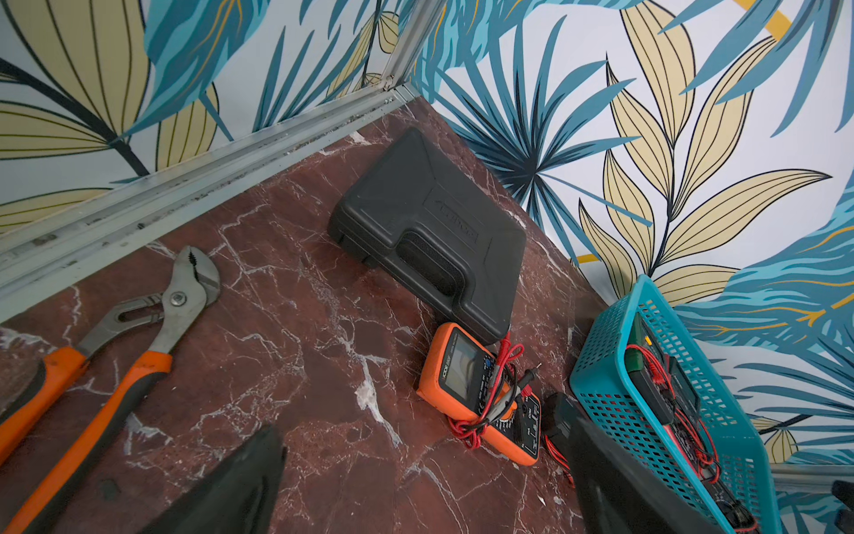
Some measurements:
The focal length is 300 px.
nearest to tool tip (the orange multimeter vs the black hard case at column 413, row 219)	the orange multimeter
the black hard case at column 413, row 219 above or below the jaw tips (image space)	above
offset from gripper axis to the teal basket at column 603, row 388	right: 24 cm, down: 23 cm
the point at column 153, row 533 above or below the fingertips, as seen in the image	below
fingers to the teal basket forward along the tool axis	23 cm
